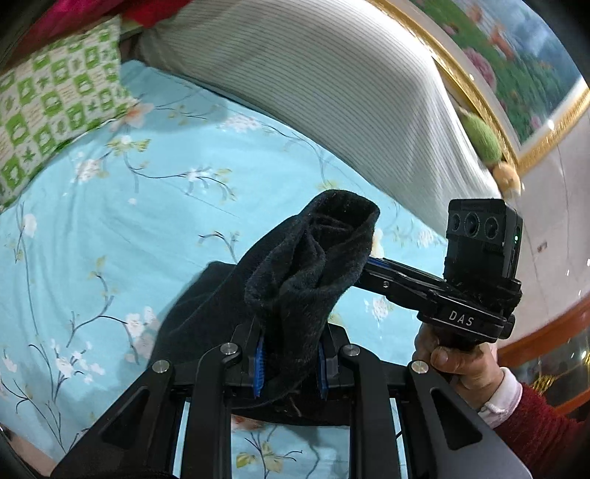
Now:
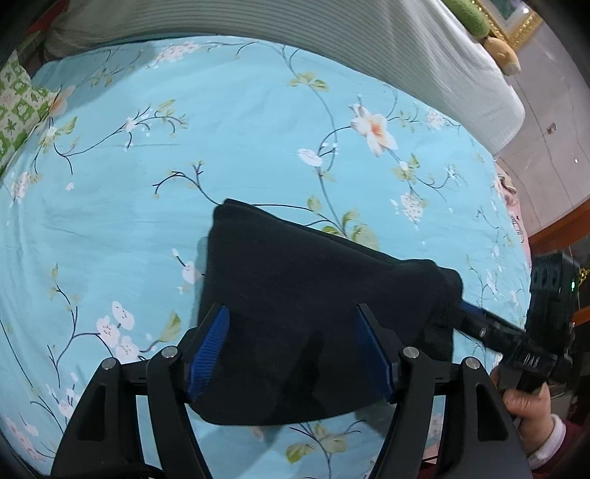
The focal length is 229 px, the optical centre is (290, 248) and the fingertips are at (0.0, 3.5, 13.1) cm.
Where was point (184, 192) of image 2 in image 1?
[220, 251]
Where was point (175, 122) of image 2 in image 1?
[227, 190]
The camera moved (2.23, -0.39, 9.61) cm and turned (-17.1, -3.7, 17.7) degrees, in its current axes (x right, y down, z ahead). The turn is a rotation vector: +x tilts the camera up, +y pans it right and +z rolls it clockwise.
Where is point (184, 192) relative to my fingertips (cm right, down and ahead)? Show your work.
In image 1: (220, 251)
Lens distortion: too large to triangulate
Depth by eye ~ 21.0 cm
Right of the camera ~ -10.8 cm
Down from the camera ~ -5.7 cm
Offset = (right, down, depth) - fingertips = (-10.8, -5.7, 21.0) - (0.0, 3.5, 13.1) = (-10.8, -9.2, 7.9) cm
Between the fingers? no
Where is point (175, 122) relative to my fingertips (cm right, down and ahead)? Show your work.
In image 1: (227, 190)
Lens distortion: too large to triangulate
Depth by eye ~ 22.5 cm
Right of the camera ~ -14.2 cm
Down from the camera ~ -15.6 cm
Offset = (right, down, depth) - fingertips = (-14.2, -15.6, 22.5) - (0.0, 3.5, 13.1) = (-14.2, -19.1, 9.4) cm
Between the fingers? no
